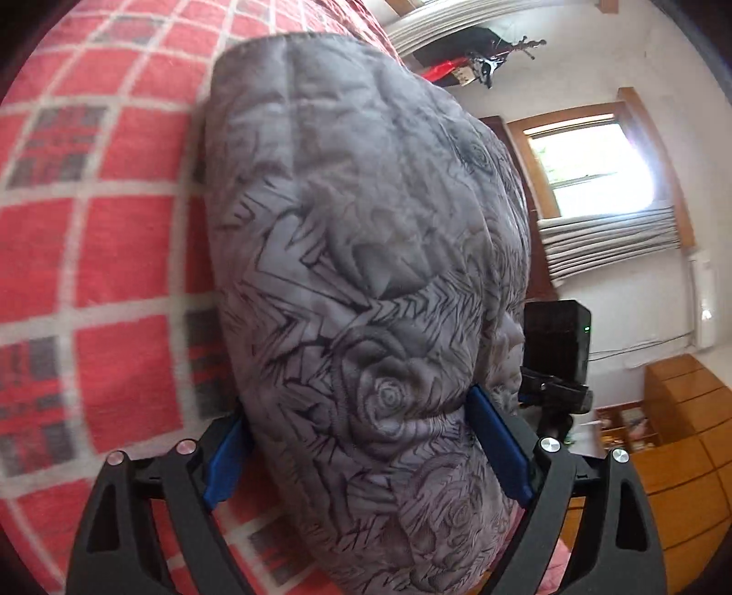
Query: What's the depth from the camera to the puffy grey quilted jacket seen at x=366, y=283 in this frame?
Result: approx. 82 millimeters
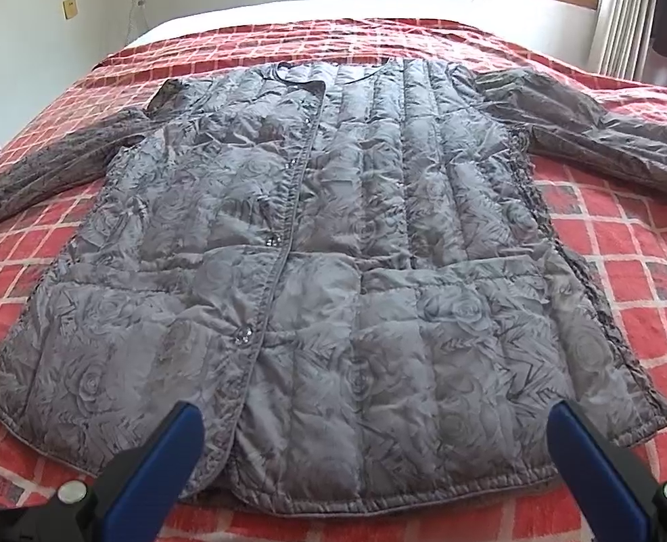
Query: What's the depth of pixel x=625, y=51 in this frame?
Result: approx. 1512 millimeters
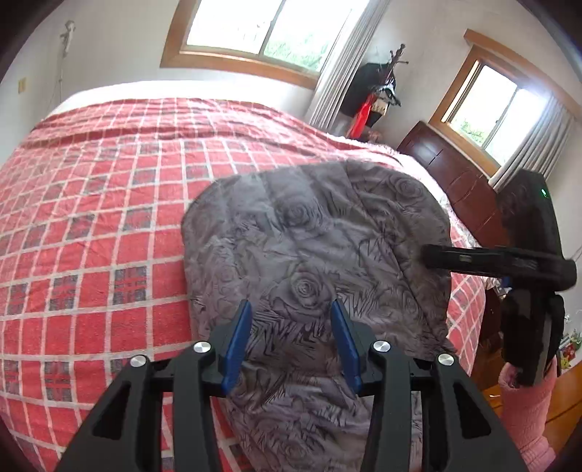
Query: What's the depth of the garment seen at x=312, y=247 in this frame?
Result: approx. 177 millimeters
